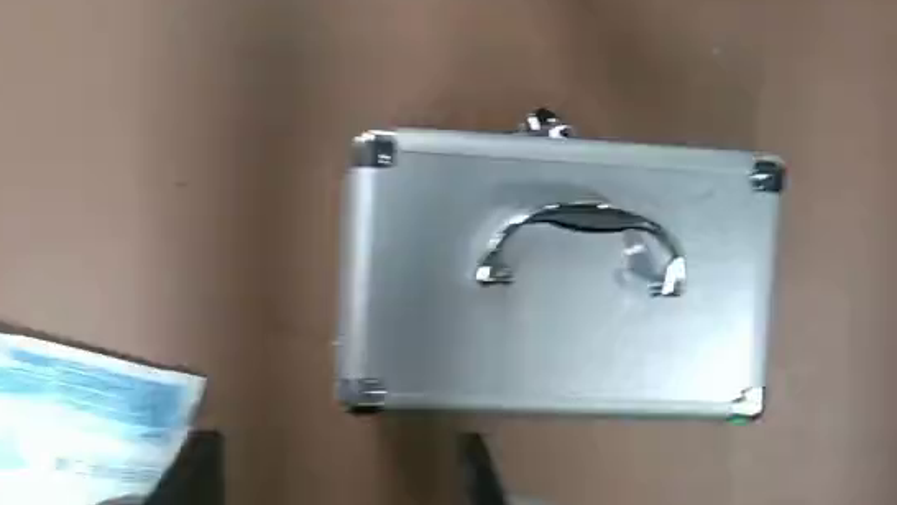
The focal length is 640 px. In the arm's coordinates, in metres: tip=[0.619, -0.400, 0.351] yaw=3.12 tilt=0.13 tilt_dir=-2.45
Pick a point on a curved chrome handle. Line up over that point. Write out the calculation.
Curved chrome handle: at (580, 216)
Where the gripper would land: (327, 298)
Gap right in the image ≈ 0.136 m
Gap up in the image ≈ 0.061 m
Image right, in the arm's axes = (cos(yaw), sin(yaw)) = (cos(3.12), sin(3.12)) = (-1.000, 0.022)
Image up, in the arm's axes = (-sin(yaw), cos(yaw)) = (-0.022, -1.000)
Move = gap right · image right + gap up · image up = 0.136 · (-1.000, 0.022) + 0.061 · (-0.022, -1.000) = (-0.137, -0.058) m
New position = tip + move = (0.619, -0.400) + (-0.137, -0.058) = (0.482, -0.458) m
Length of the move = √((-0.137)² + (-0.058)²) = 0.149 m
Already lined up (within 0.02 m)? 0.149 ≥ 0.02, so no
